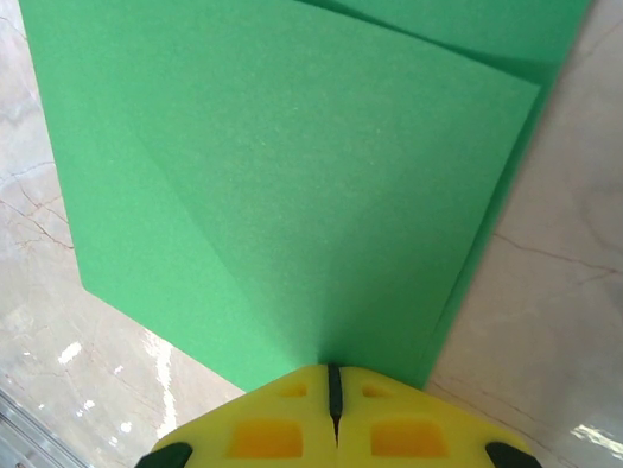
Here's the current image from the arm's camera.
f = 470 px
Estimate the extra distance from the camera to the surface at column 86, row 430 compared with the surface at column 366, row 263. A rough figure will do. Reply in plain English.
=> From the viewpoint, the surface at column 86, row 430 is farther than the surface at column 366, row 263 by approximately 13 cm.
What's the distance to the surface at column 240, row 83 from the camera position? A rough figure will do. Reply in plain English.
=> The surface at column 240, row 83 appears at a camera distance of 7 cm.
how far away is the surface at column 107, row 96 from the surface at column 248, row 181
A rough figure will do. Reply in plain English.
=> The distance from the surface at column 248, row 181 to the surface at column 107, row 96 is 3 cm.
